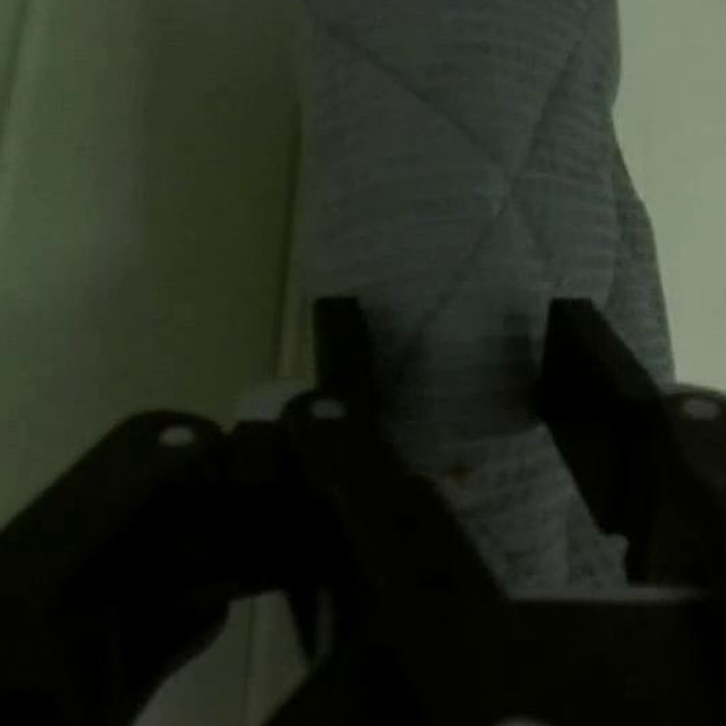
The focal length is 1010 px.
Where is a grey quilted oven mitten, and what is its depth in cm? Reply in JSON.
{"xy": [465, 191], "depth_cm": 17.1}
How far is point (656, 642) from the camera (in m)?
0.090
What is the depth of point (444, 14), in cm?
17.6
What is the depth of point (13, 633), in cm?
8.8
